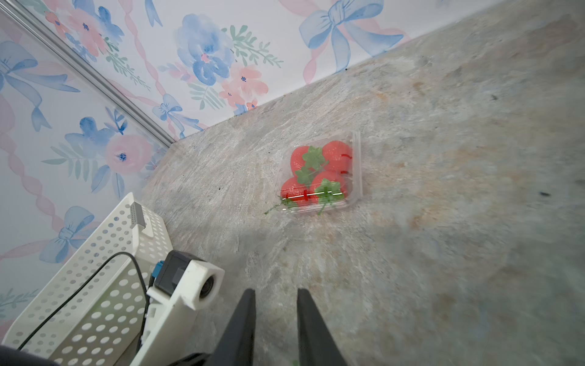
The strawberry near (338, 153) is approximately 0.030 m in width.
